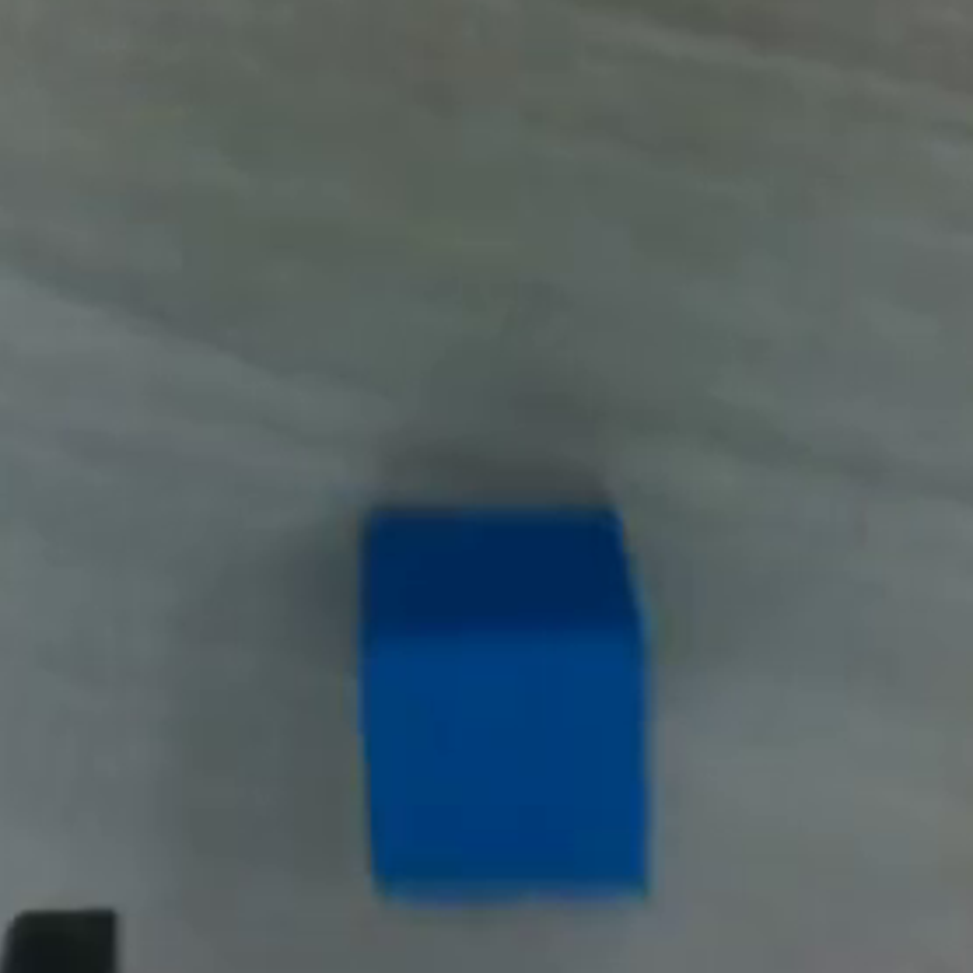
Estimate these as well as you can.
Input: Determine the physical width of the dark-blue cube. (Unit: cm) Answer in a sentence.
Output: I'd estimate 2.5 cm.
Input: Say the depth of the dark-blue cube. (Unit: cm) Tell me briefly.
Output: 19.1 cm, roughly.
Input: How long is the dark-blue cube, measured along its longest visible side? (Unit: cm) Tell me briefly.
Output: Approximately 3.7 cm.
